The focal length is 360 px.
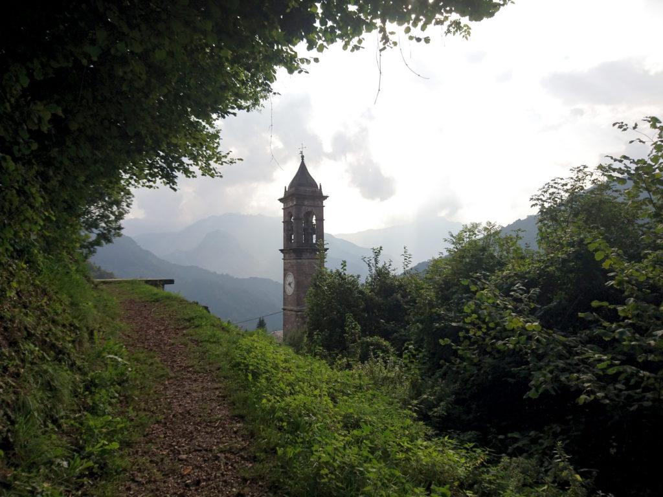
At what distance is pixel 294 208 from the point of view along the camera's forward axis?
95.8 ft

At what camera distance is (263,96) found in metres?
8.16

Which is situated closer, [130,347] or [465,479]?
[465,479]

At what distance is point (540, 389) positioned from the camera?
4082 millimetres

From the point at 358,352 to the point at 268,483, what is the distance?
24.3 ft

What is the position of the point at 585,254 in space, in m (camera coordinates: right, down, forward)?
(4.69, 0.11, 6.64)

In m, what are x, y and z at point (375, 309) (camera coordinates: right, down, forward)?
(1.80, 2.50, 14.84)

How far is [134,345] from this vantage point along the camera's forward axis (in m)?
8.31

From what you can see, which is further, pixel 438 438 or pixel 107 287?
pixel 107 287

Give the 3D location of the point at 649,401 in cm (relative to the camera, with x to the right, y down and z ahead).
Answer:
(343, 165, 388)

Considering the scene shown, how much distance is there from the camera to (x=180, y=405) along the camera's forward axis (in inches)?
230

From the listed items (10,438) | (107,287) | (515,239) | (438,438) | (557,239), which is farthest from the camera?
(107,287)

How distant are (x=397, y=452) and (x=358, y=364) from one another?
5.67 m

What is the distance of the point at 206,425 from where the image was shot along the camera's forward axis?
531cm

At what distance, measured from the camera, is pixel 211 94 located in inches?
236

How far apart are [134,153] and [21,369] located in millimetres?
3573

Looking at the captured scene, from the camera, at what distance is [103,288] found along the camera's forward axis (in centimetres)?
1362

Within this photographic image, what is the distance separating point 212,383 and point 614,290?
24.9 ft

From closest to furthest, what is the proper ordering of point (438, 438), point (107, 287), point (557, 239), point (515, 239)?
point (438, 438), point (557, 239), point (515, 239), point (107, 287)

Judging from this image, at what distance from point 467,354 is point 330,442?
2.60 meters

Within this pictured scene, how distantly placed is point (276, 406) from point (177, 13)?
526 cm

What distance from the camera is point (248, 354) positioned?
807cm

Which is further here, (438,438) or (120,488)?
(438,438)
